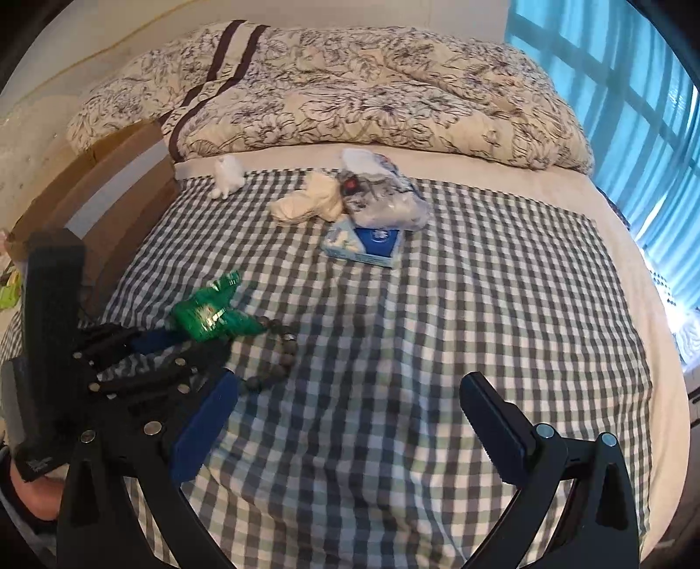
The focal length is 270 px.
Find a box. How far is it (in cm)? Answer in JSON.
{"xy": [348, 241], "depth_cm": 26.3}
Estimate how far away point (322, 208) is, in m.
0.294
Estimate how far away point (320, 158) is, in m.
0.411
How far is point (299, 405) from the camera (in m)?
0.192
